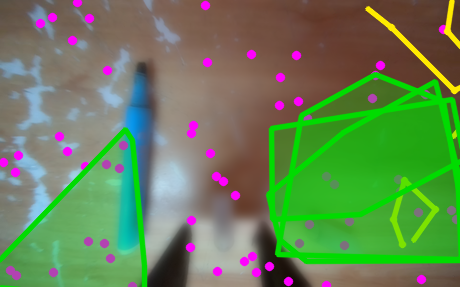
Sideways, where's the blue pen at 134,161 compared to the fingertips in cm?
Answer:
left 5.7 cm
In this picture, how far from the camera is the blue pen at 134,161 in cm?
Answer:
10.4 cm
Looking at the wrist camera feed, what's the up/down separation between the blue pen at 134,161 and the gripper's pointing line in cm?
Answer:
up 2.8 cm
